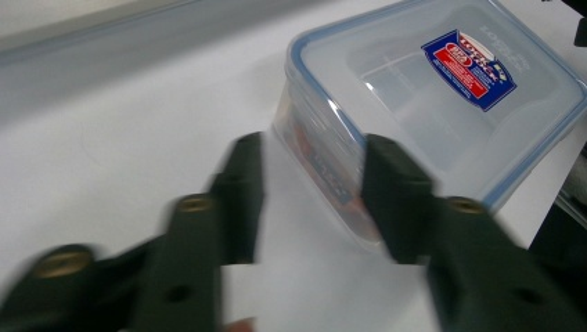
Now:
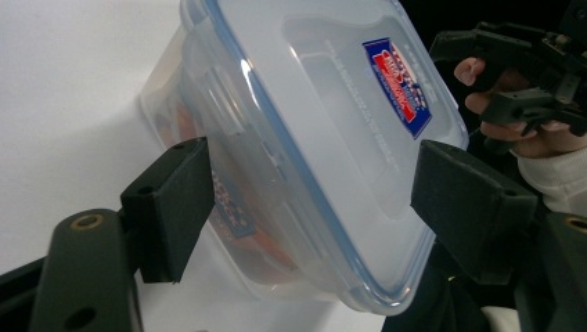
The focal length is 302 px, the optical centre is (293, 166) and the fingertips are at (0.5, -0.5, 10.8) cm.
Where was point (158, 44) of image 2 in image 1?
[280, 87]
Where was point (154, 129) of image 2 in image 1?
[284, 141]
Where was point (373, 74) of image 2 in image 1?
[433, 67]
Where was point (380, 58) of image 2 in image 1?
[442, 52]
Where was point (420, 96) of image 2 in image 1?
[498, 70]
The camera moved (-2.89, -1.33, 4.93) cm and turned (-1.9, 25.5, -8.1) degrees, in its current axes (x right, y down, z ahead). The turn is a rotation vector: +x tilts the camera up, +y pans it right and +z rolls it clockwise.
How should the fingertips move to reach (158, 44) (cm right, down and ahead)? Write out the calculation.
Match in image 1: (280, 87)
Lens distortion: small
Corrected for the turn = (280, 87) rotated by (1.9, -25.5, 8.1) degrees = (147, 54)
Shift in x = 147 − 158 = -11 px
Pixels from centre = 147 − 293 = -146 px
Depth = (focal length × move right − pixels from centre × move ahead) / shift = (302 × (-2.89) − (-146) × 4.93) / (-11) = (-872.78 − (-719.78)) / (-11) = -153 / (-11) = 13.9 cm
Right of the camera = (x − centre x) × depth / focal length = (158 − 293) × 13.9 / 302 = -6.2 cm
Down from the camera = (y − centre y) × depth / focal length = (44 − 166) × 13.9 / 302 = -5.6 cm
Offset = (right, down, depth) − fingertips = (-6.2, -5.6, 13.9) − (0.5, -0.5, 10.8) = (-6.7, -5.1, 3.1) cm
Between the fingers? no
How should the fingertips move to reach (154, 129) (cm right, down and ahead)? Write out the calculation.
Match in image 1: (284, 141)
Lens distortion: small
Corrected for the turn = (284, 141) rotated by (1.9, -25.5, 8.1) degrees = (143, 116)
Shift in y = 116 − 129 = -13 px
Pixels from centre = 116 − 166 = -50 px
Depth = (focal length × move down − pixels from centre × move ahead) / shift = (302 × (-1.33) − (-50) × 4.93) / (-13) = (-401.66 − (-246.5)) / (-13) = -155.16 / (-13) = 11.9 cm
Right of the camera = (x − centre x) × depth / focal length = (154 − 293) × 11.9 / 302 = -5.5 cm
Down from the camera = (y − centre y) × depth / focal length = (129 − 166) × 11.9 / 302 = -1.5 cm
Offset = (right, down, depth) − fingertips = (-5.5, -1.5, 11.9) − (0.5, -0.5, 10.8) = (-6.0, -1.0, 1.1) cm
Between the fingers? no
